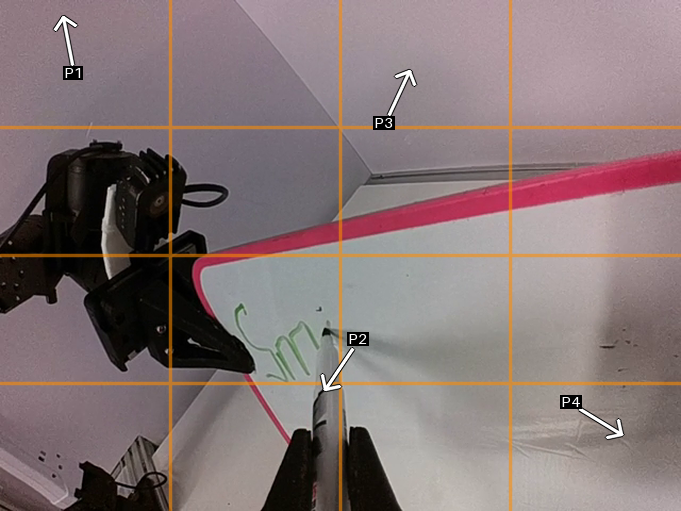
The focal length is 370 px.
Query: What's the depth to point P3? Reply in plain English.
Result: Roughly 53.0 centimetres.
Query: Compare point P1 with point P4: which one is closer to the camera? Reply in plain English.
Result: It looks like point P4 is nearer.
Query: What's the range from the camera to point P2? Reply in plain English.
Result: It's roughly 11.2 centimetres from the lens.
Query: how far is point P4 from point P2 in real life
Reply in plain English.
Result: About 10.1 centimetres, straight-line.
